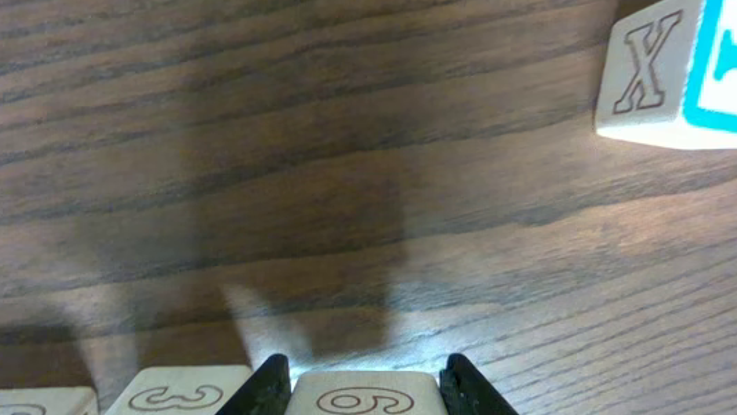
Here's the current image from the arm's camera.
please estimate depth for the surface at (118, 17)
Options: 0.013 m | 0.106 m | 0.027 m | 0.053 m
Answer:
0.106 m
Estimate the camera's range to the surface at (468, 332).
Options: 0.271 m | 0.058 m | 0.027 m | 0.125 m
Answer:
0.125 m
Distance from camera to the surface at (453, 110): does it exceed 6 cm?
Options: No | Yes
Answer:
Yes
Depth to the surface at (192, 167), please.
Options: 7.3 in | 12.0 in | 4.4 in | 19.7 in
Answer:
4.4 in
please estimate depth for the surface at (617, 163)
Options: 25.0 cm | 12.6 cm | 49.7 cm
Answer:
12.6 cm
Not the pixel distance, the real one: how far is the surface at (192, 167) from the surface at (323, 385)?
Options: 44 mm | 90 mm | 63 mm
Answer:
63 mm
